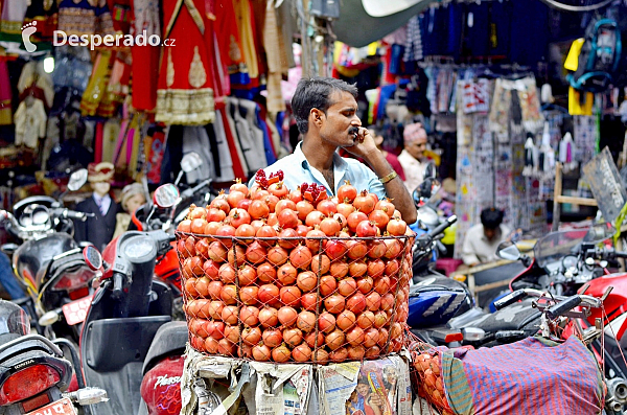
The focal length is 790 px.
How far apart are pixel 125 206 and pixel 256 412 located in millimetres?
5102

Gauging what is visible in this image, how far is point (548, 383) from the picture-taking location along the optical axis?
267cm

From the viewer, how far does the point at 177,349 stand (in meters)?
3.54

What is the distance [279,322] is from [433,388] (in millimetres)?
657

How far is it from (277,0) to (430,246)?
9.26ft

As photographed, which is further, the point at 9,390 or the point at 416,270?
the point at 416,270

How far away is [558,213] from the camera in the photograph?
8258 mm

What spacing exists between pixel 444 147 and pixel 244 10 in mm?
3854

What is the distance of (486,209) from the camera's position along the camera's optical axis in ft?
28.0

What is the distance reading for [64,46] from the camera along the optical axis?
23.3 ft

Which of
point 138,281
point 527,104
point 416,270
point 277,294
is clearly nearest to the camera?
point 277,294

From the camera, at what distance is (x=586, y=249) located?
472cm

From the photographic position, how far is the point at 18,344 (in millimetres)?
2793

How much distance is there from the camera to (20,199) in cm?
777

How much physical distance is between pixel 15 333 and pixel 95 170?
4391 millimetres

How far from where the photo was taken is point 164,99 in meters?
6.74

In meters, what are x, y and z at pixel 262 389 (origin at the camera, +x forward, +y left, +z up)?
(2.54, 0.16, -0.59)

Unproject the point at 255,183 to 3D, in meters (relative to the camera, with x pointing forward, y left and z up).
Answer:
(2.93, 0.22, 0.09)

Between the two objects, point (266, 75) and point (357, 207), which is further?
point (266, 75)

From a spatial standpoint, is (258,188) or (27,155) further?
(27,155)

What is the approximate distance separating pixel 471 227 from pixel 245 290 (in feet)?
22.6

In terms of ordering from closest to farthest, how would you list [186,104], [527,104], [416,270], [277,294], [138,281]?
1. [277,294]
2. [138,281]
3. [416,270]
4. [186,104]
5. [527,104]

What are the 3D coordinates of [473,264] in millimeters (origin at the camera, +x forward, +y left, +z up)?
(8422, -1715, -615)
